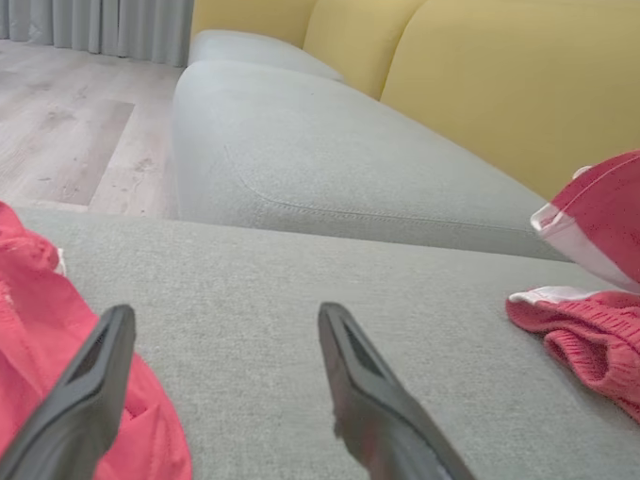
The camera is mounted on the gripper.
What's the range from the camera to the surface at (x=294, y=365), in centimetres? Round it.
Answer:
23
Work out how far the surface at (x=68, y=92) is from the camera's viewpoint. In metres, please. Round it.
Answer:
2.05
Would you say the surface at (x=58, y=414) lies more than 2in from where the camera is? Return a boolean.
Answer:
True
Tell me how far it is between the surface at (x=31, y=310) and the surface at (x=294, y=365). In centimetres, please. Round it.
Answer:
13
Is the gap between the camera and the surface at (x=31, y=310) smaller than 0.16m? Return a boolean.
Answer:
False
